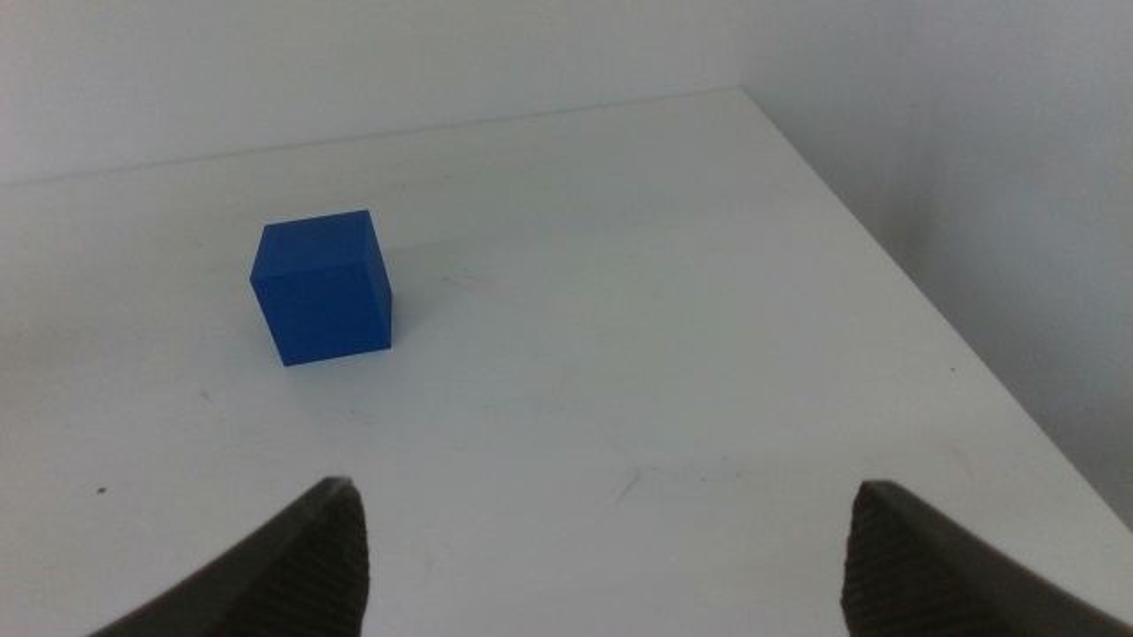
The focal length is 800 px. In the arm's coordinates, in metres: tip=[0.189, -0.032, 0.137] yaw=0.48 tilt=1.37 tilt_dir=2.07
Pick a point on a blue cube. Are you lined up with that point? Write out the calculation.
Blue cube: pixel (319, 285)
Spot straight below the gripper: below the image
Offset right in the image ~ -0.126 m
Offset up in the image ~ 0.230 m
Image right, in the arm's axes = (cos(yaw), sin(yaw)) = (cos(0.48), sin(0.48)) = (0.887, 0.462)
Image up, in the arm's axes = (-sin(yaw), cos(yaw)) = (-0.462, 0.887)
Move = offset right * image right + offset up * image up = -0.126 * (0.887, 0.462) + 0.230 * (-0.462, 0.887) = (-0.218, 0.146) m
Target = tip + move = (0.189, -0.032) + (-0.218, 0.146) = (-0.029, 0.114) m
Length of the move = sqrt((-0.218)**2 + 0.146**2) = 0.262 m
Lined up (within 0.02 m)? 0.262 >= 0.02, so no
